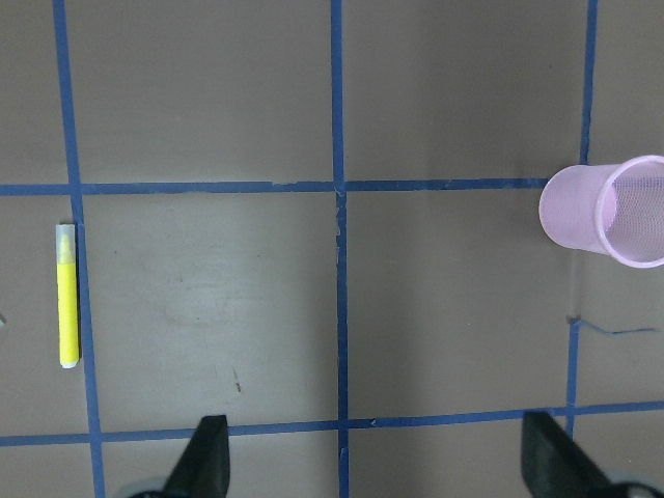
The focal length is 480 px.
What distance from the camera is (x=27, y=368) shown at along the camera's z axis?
0.451 metres

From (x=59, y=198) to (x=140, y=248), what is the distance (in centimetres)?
8.3

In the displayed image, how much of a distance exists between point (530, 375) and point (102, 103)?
1.608ft

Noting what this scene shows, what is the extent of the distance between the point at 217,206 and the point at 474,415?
334 mm

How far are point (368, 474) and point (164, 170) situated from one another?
363 mm

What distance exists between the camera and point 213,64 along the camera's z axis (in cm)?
43.2

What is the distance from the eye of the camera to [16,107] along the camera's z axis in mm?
421

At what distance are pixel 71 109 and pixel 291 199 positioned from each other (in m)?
0.209

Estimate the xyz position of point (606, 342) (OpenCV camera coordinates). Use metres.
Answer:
(0.283, 0.096, 0.501)

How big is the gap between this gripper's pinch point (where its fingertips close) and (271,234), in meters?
0.313

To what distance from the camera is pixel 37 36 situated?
0.416 m

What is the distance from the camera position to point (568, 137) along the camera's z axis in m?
0.468

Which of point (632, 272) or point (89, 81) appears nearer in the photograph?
point (89, 81)

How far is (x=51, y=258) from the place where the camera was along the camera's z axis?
44.0 centimetres

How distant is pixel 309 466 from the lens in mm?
489

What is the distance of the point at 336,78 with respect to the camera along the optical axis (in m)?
0.443

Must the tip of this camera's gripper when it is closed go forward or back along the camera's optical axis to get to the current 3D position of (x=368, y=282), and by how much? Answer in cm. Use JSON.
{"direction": "forward", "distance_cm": 31.0}

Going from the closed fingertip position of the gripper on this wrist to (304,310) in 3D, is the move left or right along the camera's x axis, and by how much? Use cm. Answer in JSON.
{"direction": "left", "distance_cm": 4.2}

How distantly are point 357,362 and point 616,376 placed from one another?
0.277 m

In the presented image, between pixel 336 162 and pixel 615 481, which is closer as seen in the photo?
pixel 336 162

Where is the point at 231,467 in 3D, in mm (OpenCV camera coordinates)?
(-103, 217, 482)

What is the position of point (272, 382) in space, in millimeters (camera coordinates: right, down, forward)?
(-61, 130, 474)

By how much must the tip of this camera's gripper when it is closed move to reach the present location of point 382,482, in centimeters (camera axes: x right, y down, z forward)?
(3.7, 18.3, 33.9)

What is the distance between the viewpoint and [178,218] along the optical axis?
1.463 ft

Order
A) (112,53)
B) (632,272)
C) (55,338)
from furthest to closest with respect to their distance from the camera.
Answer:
(632,272) → (55,338) → (112,53)

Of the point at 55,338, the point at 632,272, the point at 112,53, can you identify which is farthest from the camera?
the point at 632,272

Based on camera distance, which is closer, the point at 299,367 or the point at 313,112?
the point at 313,112
